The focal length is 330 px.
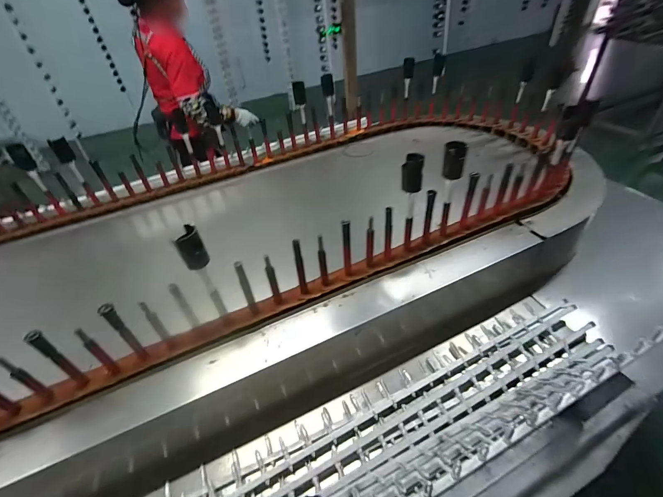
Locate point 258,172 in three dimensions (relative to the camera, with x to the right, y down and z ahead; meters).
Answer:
(-0.271, -0.279, 1.202)

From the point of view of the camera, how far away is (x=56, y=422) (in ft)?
1.825

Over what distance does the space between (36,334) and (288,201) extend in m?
0.914

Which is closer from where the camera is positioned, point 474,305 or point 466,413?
point 466,413

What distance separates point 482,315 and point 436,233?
0.238m

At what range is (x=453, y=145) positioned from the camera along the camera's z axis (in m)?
0.654

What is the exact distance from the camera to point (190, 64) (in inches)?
60.65

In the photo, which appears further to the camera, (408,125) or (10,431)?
(408,125)

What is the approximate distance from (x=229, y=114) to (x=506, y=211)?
1372mm

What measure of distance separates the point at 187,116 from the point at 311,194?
0.755m

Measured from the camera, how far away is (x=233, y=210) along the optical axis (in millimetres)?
1221

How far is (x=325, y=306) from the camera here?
0.684 metres

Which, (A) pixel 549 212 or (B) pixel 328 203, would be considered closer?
(A) pixel 549 212

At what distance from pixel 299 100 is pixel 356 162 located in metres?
0.307

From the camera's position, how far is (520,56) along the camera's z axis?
1137 millimetres

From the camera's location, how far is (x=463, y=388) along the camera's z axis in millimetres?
709

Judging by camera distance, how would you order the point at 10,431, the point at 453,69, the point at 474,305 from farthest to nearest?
the point at 453,69 > the point at 474,305 > the point at 10,431

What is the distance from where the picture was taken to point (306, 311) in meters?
0.677

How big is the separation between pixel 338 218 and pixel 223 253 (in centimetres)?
47.9

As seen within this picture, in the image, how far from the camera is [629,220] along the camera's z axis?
1125mm

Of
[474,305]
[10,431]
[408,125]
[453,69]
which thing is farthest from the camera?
[408,125]

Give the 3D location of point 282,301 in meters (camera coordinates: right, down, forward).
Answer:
(-0.102, 0.107, 0.674)

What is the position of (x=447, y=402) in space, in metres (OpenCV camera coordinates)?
(0.233, 0.313, 0.686)
